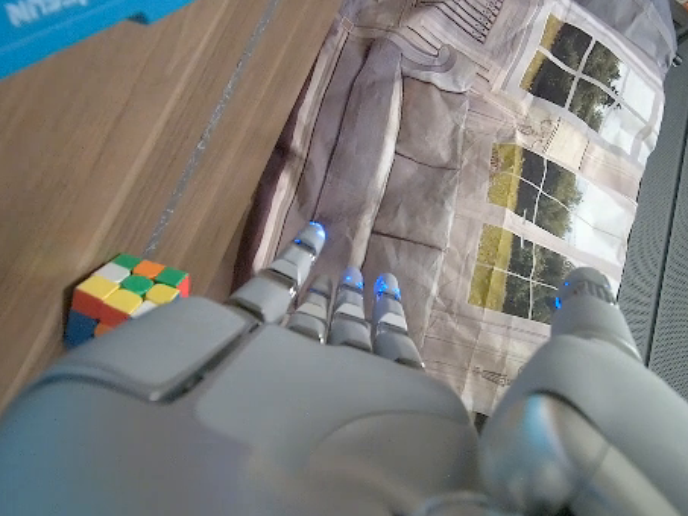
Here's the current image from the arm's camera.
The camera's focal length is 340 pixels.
Prompt: I'm trying to figure out if point x=684, y=305 or the puzzle cube at pixel x=125, y=298 is closer to the camera. Which?
Response: The puzzle cube at pixel x=125, y=298.

Prompt: Going by depth from the camera, is point x=220, y=234 the nearer one relative to point x=441, y=15? Yes or no?
Response: Yes.

Prompt: Which has more distance from the camera: point x=653, y=193 or point x=602, y=37?
Response: Point x=653, y=193.

Prompt: Is distance camera to point x=52, y=166 smaller than 20 inches? Yes or no?
Response: Yes.

Prompt: How far back from the lens is point x=664, y=11?
Response: About 31.9 inches.

